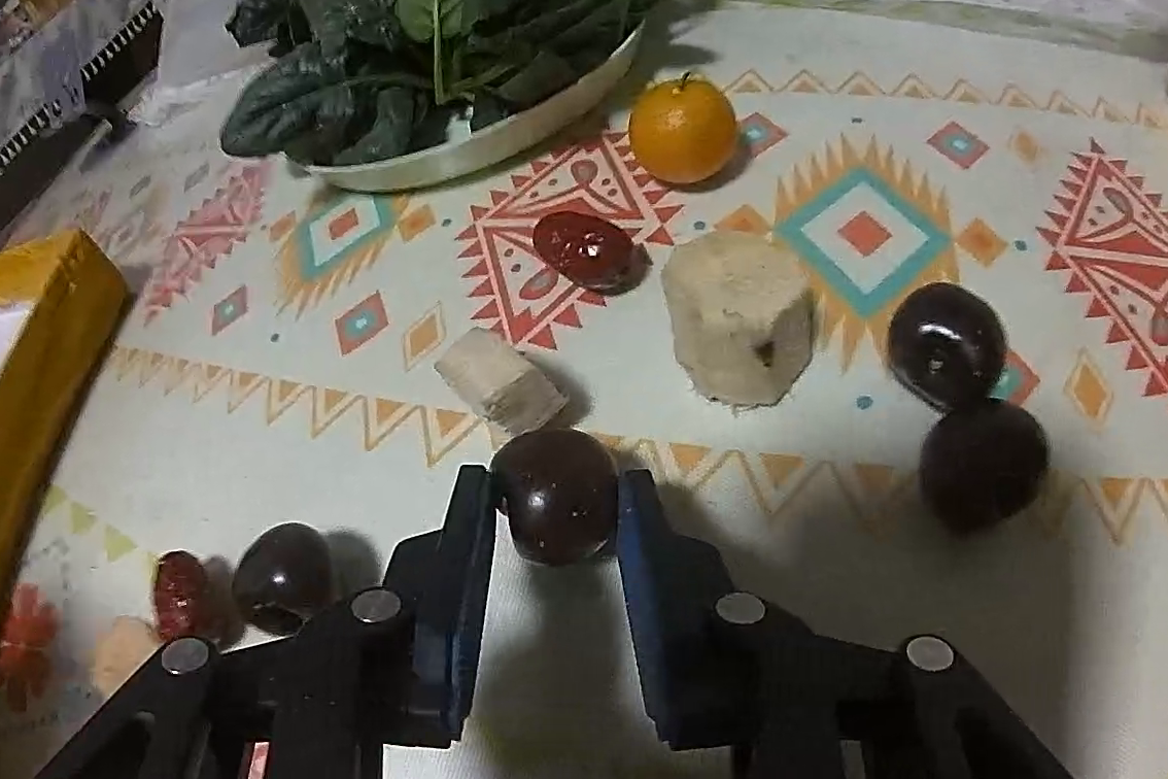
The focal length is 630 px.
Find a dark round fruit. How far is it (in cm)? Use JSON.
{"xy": [554, 477], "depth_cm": 11.7}
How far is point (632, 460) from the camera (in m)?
0.143
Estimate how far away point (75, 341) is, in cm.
22.7
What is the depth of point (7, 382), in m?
0.190
